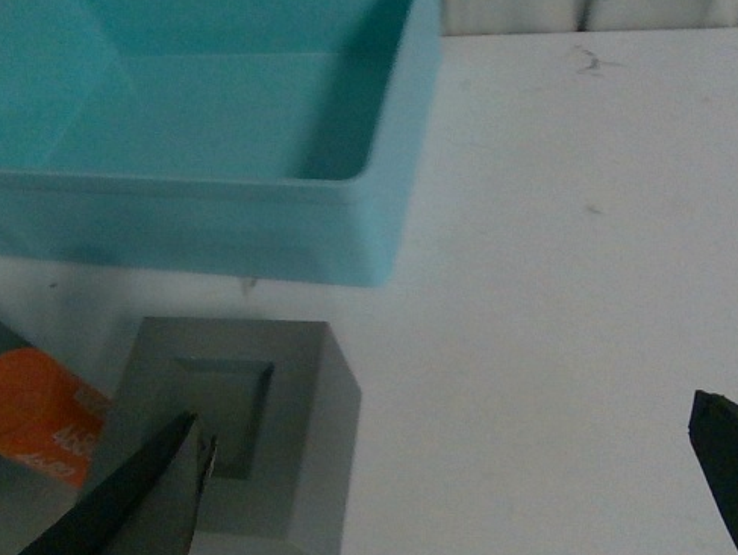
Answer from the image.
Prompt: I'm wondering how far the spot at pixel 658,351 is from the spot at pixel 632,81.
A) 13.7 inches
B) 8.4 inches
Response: B

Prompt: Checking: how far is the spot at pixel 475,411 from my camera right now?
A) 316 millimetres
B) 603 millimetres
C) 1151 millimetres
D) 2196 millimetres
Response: A

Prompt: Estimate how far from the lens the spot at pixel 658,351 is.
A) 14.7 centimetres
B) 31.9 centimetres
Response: B

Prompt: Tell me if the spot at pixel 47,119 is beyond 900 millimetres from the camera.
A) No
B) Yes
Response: A

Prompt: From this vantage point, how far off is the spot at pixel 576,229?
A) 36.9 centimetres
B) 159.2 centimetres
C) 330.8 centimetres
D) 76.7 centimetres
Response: A

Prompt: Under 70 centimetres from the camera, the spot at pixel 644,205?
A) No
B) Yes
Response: B

